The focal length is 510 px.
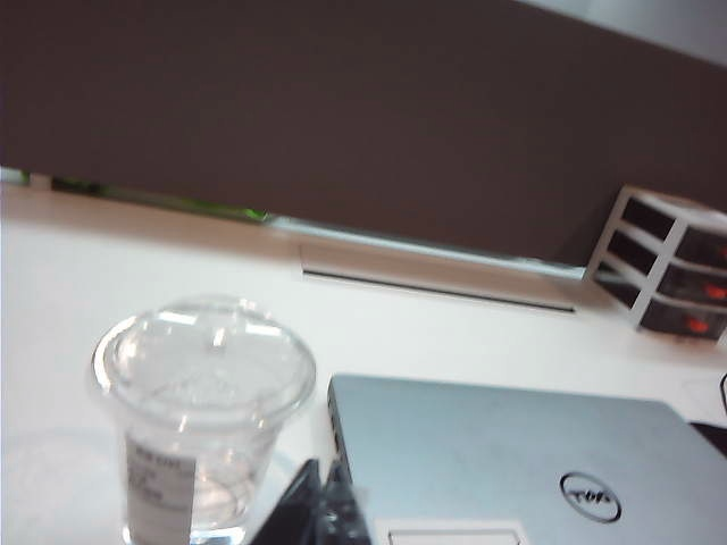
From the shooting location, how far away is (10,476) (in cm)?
27.3

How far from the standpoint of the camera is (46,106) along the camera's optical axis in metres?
0.554

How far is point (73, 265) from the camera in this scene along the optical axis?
1.600ft

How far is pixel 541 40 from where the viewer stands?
0.616 metres

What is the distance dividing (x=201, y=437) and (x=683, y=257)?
2.017 ft

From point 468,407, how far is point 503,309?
10.44 inches

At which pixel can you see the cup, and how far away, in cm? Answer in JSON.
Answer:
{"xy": [202, 410], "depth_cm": 20.4}

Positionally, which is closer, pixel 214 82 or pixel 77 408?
pixel 77 408

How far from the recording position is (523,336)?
574 millimetres

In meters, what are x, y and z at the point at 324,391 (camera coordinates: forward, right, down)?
(0.400, -0.038, 0.091)

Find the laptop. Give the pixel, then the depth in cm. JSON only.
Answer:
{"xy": [511, 466], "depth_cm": 34.1}

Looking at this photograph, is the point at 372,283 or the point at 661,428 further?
the point at 372,283

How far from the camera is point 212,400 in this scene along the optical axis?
208 mm

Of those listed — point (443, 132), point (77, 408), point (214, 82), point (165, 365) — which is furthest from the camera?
point (443, 132)

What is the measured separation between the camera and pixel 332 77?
0.594 metres

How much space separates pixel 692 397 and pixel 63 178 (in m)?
0.759

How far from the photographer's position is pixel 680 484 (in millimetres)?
367

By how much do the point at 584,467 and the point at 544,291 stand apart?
390mm

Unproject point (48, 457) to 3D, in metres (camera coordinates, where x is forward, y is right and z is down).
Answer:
(0.290, -0.182, 0.103)
